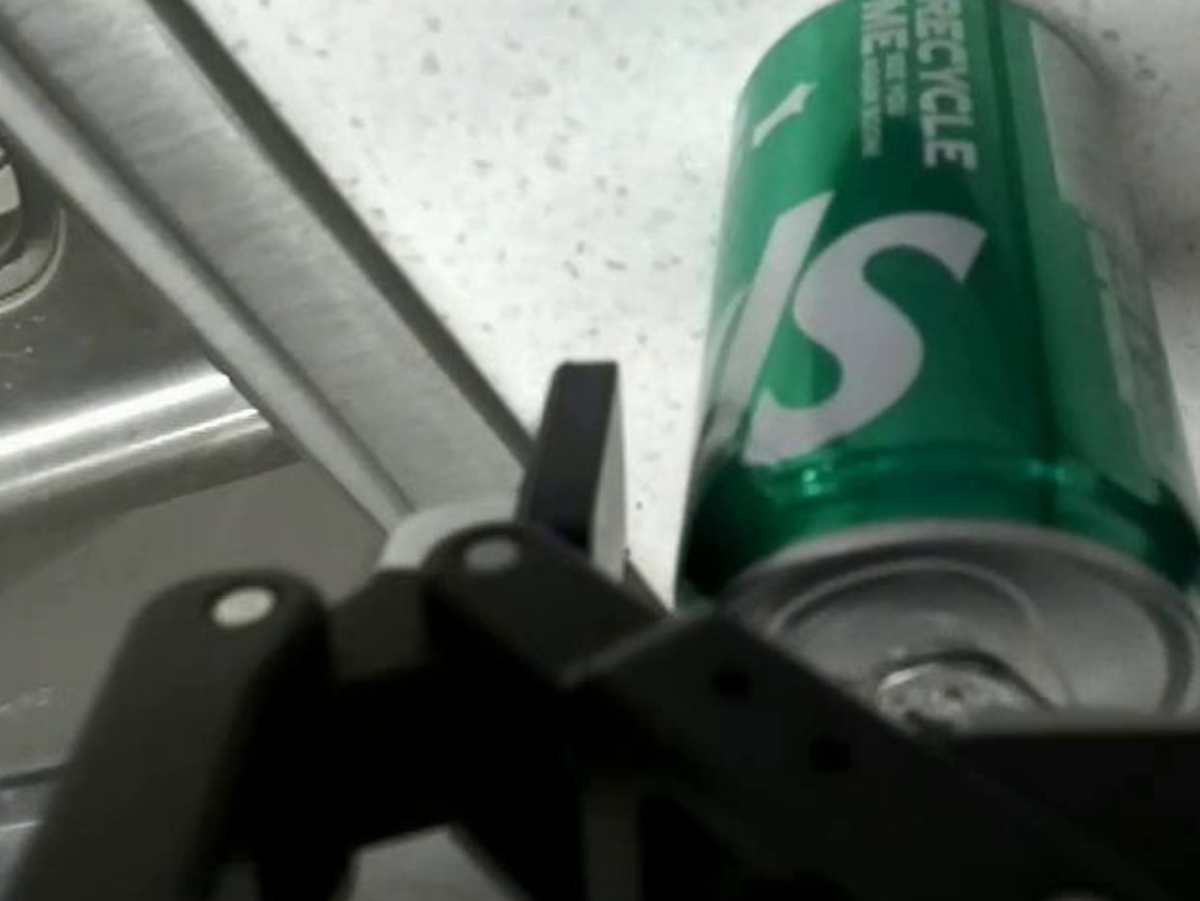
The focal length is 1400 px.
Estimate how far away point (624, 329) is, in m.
0.253
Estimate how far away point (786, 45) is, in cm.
20.0
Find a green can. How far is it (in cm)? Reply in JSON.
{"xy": [941, 529], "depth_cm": 12.8}
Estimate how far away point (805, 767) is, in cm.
8.3
